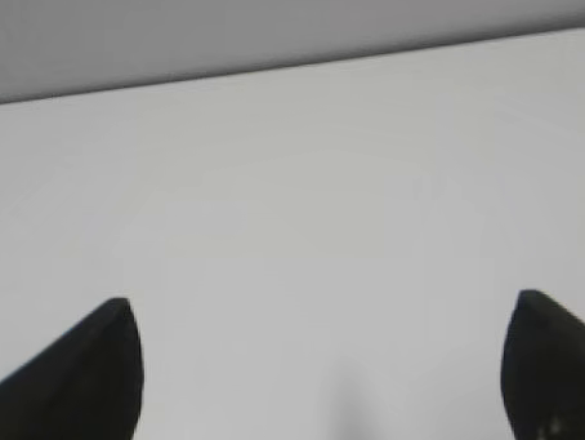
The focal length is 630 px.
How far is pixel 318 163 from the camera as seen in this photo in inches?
11.32

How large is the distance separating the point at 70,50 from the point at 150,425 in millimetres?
170

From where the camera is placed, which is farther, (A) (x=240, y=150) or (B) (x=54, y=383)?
(A) (x=240, y=150)

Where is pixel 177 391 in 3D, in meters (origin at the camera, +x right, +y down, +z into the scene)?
(-0.043, 0.065, 0.244)

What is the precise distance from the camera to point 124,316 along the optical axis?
0.368ft

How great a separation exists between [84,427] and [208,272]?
0.552ft

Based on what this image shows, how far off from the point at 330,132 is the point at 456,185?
0.208ft

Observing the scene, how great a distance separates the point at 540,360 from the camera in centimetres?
10.2

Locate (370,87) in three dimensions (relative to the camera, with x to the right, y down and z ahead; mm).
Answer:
(38, -65, 306)

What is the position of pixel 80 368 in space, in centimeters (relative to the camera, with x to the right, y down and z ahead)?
(-3.1, 2.2, 9.6)

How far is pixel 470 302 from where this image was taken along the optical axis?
25.3 cm

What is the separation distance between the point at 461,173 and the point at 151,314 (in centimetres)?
14.7

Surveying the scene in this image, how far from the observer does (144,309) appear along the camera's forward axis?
0.260 metres

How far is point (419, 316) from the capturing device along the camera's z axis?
0.252 meters

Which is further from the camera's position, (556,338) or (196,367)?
(196,367)

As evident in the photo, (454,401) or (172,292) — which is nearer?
(454,401)

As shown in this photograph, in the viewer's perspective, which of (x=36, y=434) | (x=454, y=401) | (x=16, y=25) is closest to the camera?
(x=36, y=434)

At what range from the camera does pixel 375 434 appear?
0.763 ft

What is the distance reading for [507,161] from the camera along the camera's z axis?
28.3 cm

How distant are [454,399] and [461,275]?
51 millimetres

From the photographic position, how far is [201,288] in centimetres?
26.3

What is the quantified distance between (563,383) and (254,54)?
0.250m

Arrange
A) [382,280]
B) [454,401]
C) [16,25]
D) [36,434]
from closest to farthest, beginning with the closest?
[36,434] → [454,401] → [382,280] → [16,25]
